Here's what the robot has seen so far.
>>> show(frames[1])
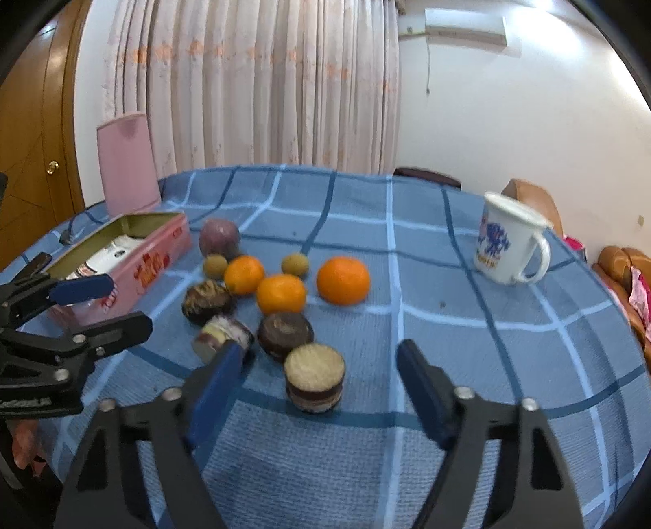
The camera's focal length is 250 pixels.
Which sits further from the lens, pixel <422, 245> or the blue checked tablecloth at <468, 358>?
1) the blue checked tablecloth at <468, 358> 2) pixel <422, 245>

2

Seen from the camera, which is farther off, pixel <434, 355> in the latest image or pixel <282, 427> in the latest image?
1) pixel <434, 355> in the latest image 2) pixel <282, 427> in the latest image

1

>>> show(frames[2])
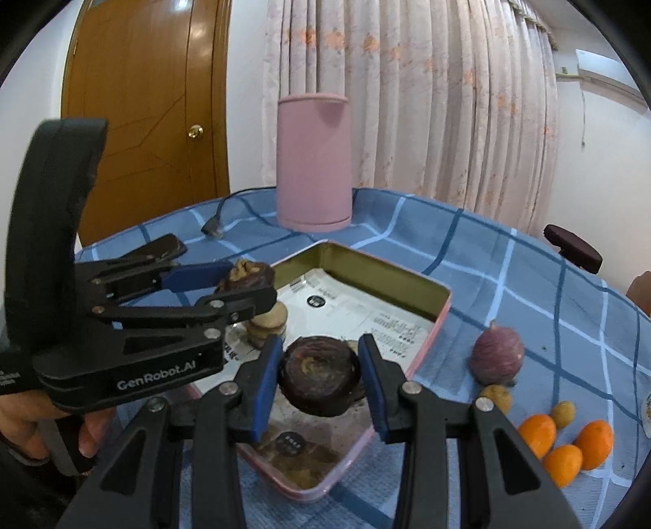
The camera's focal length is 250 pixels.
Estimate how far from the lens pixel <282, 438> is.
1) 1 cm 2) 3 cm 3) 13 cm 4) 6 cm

3

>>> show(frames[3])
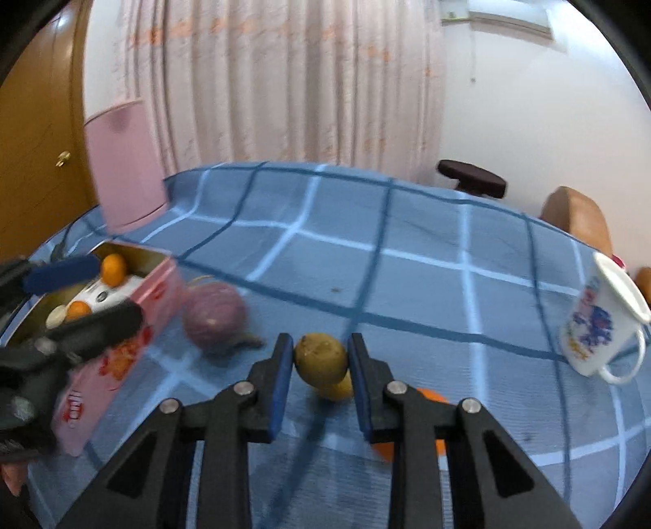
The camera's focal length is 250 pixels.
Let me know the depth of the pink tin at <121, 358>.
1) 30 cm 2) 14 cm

2

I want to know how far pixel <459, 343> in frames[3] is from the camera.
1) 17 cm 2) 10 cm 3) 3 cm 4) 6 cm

1

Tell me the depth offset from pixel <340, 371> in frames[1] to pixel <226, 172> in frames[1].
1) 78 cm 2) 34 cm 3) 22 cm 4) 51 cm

2

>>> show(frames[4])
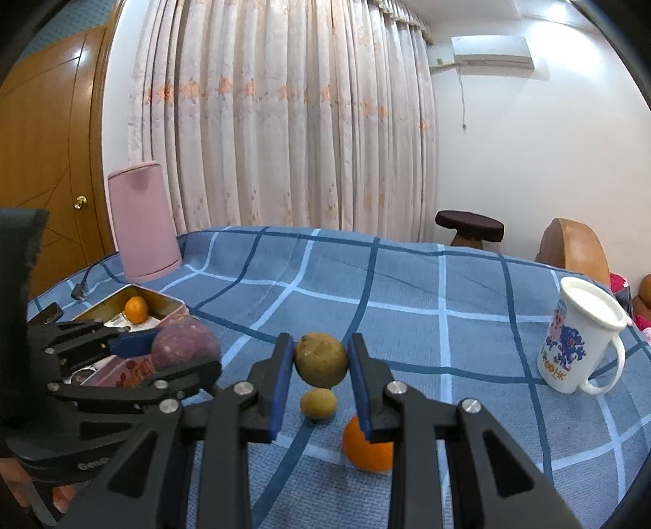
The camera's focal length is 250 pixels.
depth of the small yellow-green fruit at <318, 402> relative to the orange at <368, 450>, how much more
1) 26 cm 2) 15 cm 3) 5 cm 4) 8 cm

3

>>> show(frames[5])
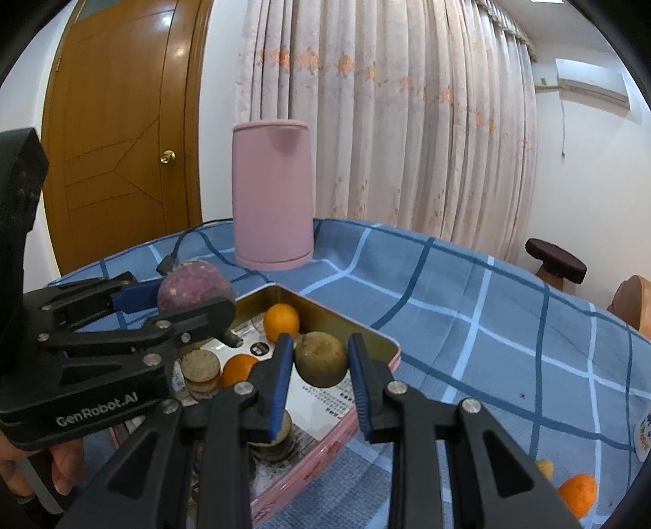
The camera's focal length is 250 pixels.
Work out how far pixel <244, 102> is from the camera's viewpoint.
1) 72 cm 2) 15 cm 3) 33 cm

1

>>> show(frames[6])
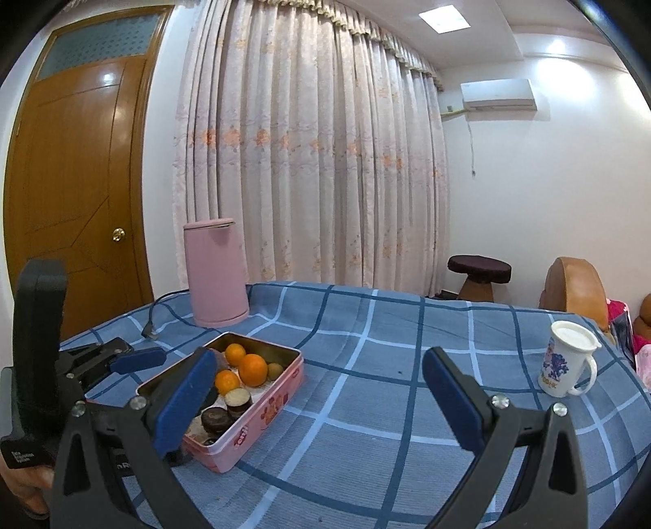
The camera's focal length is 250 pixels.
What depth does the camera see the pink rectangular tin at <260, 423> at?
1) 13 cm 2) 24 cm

2

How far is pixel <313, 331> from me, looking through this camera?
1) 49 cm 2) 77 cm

1

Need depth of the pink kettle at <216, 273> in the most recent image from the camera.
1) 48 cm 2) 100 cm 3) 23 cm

1

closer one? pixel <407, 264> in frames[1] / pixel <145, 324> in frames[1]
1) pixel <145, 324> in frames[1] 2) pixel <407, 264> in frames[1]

1

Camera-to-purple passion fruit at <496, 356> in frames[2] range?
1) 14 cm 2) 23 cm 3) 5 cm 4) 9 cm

1

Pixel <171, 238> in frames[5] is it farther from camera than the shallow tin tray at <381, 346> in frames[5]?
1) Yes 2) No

1

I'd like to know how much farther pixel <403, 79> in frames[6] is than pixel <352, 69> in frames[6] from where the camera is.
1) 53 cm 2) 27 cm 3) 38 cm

3

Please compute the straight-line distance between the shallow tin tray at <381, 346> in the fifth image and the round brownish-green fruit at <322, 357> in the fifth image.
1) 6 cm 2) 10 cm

2

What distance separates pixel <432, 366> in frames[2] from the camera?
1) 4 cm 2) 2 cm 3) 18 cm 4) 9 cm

3

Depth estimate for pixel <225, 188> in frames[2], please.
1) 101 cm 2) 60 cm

1

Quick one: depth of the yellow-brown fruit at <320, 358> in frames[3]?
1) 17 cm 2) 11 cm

2

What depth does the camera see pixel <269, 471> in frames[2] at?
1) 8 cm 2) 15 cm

1

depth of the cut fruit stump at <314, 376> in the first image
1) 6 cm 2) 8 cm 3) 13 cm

3

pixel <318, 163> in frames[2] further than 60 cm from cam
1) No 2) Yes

1

